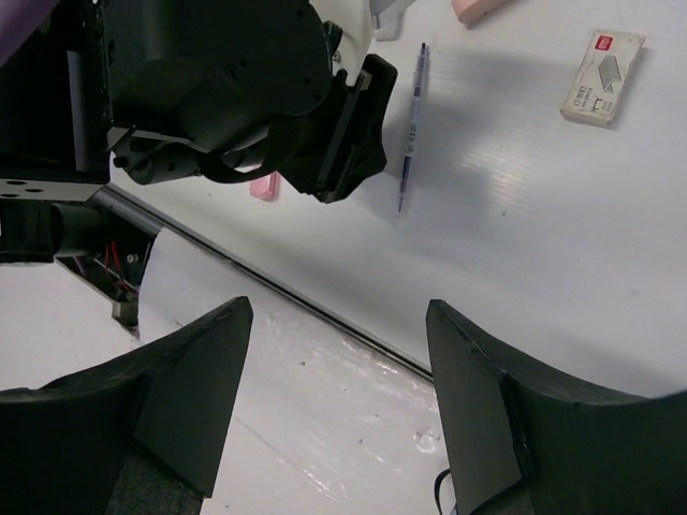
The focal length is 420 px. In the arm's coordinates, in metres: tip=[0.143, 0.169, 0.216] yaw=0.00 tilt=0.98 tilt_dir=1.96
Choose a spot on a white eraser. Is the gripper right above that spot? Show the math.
White eraser: at (595, 93)
Spot straight below the gripper: (476, 280)
Error right in the image ≈ 0.082 m
Error up in the image ≈ 0.125 m
Image right, in the arm's axes = (cos(yaw), sin(yaw)) = (cos(0.00), sin(0.00)) = (1.000, 0.000)
Image up, in the arm's axes = (-sin(yaw), cos(yaw)) = (0.000, 1.000)
Move = error right × image right + error up × image up = 0.082 × (1.000, 0.000) + 0.125 × (0.000, 1.000) = (0.082, 0.125) m
New position = tip + move = (0.143, 0.169) + (0.082, 0.125) = (0.225, 0.294) m
Distance to move = √(0.082² + 0.125²) = 0.149 m
Lined up (within 0.02 m)? 0.149 ≥ 0.02, so no
